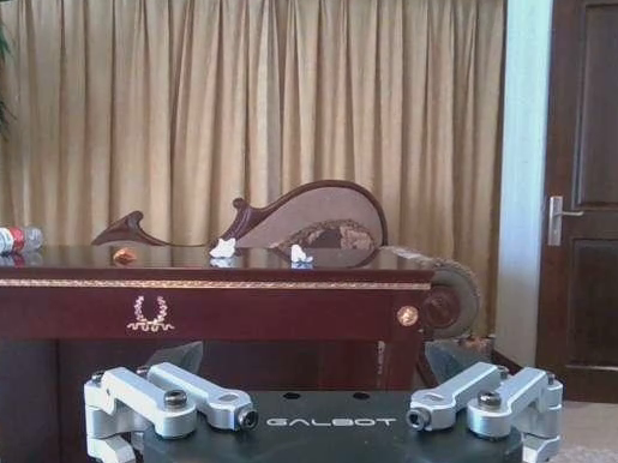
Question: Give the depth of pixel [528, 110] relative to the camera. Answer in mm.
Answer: That's 2524 millimeters.

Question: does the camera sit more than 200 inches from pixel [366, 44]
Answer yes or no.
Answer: no

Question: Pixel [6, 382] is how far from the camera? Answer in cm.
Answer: Approximately 132.3 centimeters.

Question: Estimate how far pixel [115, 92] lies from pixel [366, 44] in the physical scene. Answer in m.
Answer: I get 1.662 meters.

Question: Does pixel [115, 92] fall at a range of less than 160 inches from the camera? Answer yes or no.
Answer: yes

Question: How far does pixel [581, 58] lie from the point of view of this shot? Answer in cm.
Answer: Depth: 225.1 centimeters.

